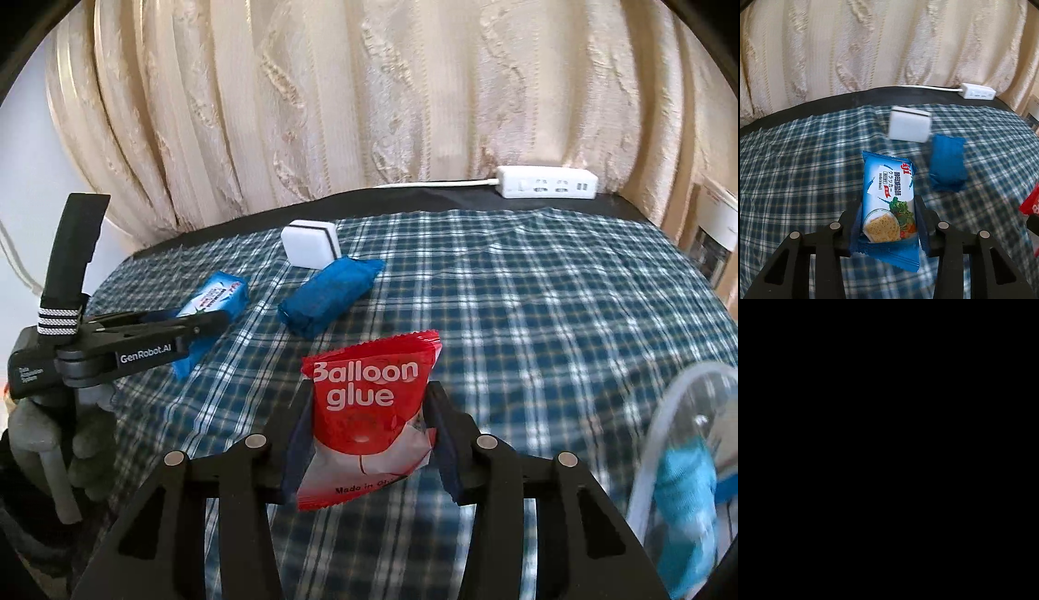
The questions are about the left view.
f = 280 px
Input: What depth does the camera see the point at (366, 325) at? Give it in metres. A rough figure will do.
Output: 0.23 m
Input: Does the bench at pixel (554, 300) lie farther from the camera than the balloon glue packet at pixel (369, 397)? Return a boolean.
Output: True
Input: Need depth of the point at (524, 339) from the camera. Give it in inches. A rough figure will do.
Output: 7 in
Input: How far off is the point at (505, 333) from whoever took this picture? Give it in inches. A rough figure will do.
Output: 8 in
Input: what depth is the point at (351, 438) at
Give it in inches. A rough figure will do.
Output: 4 in
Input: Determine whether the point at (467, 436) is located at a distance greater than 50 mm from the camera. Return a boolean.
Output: True
